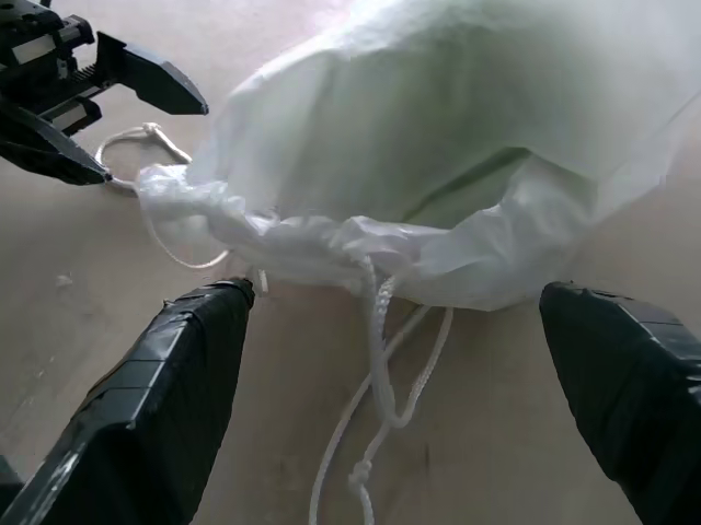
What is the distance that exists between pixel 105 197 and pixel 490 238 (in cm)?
23.9

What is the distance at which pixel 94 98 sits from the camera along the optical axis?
0.988 ft

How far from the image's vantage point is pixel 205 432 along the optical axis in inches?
2.86

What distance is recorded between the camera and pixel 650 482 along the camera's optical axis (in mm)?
64

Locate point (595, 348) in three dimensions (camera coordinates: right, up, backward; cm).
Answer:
(4.6, -1.6, -7.7)

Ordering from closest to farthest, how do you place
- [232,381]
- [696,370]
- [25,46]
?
[696,370] < [232,381] < [25,46]

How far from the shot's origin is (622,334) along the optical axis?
7.0cm

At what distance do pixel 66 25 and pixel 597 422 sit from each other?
0.846ft

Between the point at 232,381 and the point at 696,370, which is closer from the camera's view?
the point at 696,370

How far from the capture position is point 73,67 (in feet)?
0.695

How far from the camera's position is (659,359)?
6.2 cm

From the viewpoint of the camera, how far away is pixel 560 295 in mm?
92

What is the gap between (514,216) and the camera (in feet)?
0.376

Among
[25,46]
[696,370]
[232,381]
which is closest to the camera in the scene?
[696,370]

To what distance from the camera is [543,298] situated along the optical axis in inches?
3.91

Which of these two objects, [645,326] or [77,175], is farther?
[77,175]

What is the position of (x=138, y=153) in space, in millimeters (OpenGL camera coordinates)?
(-127, 68, -269)

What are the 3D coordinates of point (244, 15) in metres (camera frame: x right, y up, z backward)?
(-0.072, 0.182, -0.318)

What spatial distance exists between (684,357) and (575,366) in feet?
0.079

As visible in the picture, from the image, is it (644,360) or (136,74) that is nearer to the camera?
(644,360)

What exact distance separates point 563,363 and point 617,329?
0.063 ft
